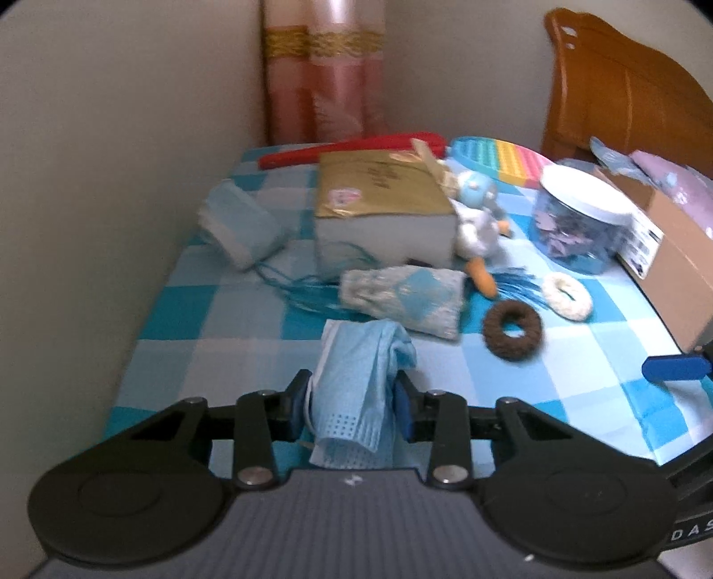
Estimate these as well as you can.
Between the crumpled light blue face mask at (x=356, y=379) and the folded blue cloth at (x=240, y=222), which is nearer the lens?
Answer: The crumpled light blue face mask.
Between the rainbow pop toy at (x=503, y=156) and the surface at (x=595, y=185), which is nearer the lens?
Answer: The surface at (x=595, y=185).
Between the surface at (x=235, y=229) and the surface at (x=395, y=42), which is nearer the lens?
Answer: The surface at (x=235, y=229).
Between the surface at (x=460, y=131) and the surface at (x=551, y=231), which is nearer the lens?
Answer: The surface at (x=551, y=231).
